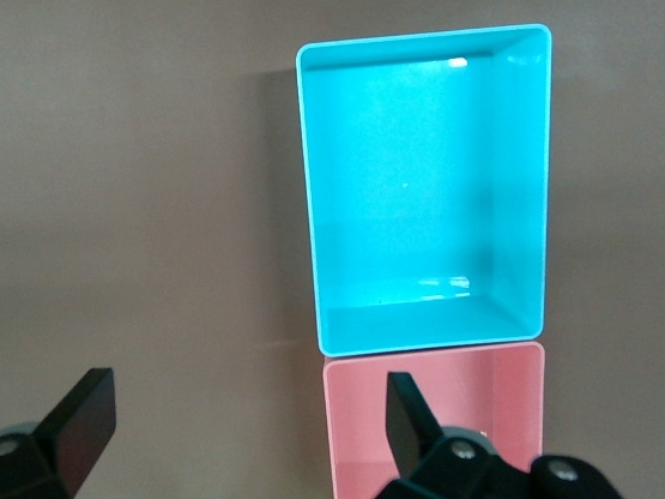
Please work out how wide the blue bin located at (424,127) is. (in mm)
I'd estimate 254 mm.
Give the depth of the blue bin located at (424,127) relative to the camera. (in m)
Maybe 0.543 m.
